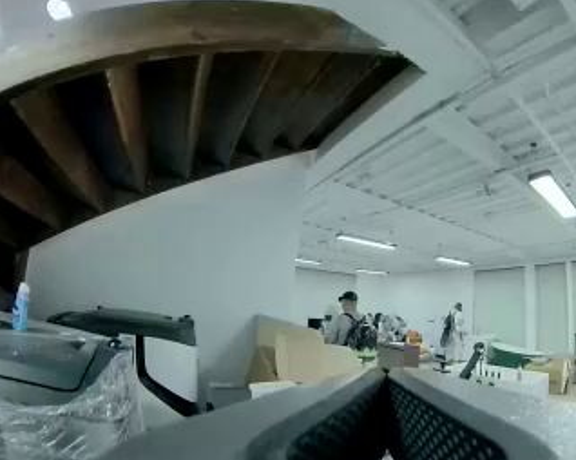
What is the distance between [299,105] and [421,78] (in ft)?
2.373

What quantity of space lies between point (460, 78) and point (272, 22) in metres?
0.899

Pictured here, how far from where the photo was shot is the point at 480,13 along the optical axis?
841 millimetres

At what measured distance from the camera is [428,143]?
6.295 ft

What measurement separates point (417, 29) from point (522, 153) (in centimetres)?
164.0

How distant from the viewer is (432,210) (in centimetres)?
325.4

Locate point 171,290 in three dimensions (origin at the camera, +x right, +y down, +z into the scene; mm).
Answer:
(-742, 369, 1745)

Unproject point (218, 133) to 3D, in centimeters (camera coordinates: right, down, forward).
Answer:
(-39.4, -52.0, 150.8)

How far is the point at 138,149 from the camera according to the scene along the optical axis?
1.284 m

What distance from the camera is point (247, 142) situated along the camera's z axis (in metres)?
1.841

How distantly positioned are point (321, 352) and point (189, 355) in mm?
686

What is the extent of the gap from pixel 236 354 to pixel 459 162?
2354 millimetres

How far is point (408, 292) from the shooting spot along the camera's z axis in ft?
18.189

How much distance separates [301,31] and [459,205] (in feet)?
9.796

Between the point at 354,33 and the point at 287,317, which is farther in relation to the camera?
the point at 287,317

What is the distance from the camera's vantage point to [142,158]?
4.624 feet

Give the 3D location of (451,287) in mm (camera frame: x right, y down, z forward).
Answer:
(3539, 1296, 5182)

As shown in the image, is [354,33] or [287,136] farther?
[287,136]

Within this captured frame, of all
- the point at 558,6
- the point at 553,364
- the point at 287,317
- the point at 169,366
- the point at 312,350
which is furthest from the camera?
the point at 553,364

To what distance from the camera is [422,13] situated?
0.799 meters

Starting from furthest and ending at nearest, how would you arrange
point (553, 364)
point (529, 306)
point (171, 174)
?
point (529, 306) → point (553, 364) → point (171, 174)

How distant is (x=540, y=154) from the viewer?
1.560 meters

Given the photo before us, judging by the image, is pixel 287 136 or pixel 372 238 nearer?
pixel 287 136
